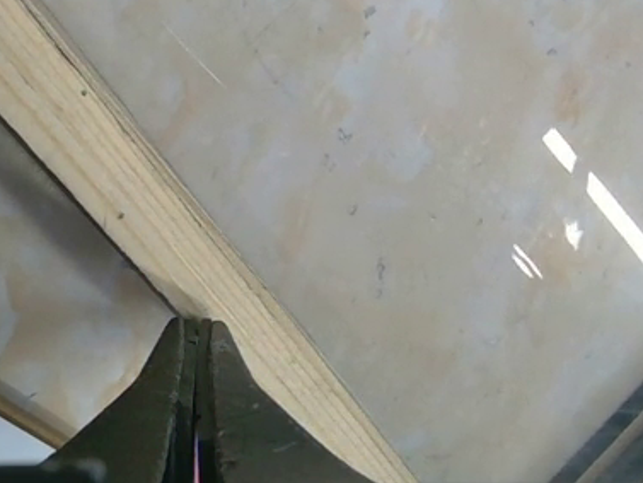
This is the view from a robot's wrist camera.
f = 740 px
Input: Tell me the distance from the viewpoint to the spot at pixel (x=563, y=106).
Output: Roughly 21.6 centimetres
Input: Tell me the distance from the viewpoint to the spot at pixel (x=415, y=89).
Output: Roughly 18.5 centimetres
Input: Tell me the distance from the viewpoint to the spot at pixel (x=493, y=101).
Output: Roughly 20.1 centimetres
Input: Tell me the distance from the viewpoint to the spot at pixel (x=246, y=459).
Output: Roughly 7.9 centimetres
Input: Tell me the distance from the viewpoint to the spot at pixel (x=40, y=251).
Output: Roughly 14.2 centimetres
